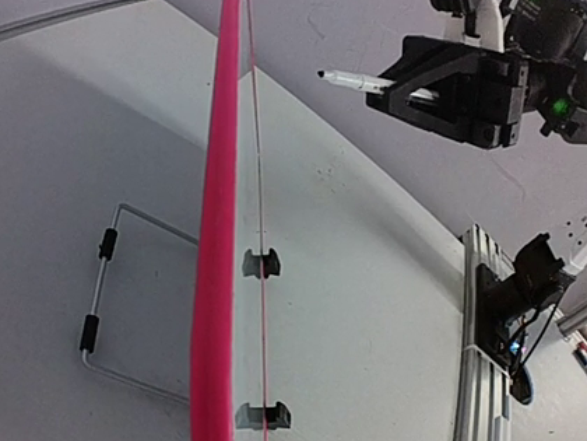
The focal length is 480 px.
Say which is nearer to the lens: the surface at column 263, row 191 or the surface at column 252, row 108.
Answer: the surface at column 263, row 191
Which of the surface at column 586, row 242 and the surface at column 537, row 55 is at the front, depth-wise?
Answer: the surface at column 537, row 55
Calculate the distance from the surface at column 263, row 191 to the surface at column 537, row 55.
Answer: around 34.0 centimetres
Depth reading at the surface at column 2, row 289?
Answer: around 29.8 centimetres
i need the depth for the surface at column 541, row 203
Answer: around 78.9 centimetres
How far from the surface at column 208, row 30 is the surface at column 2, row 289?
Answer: around 65.0 centimetres
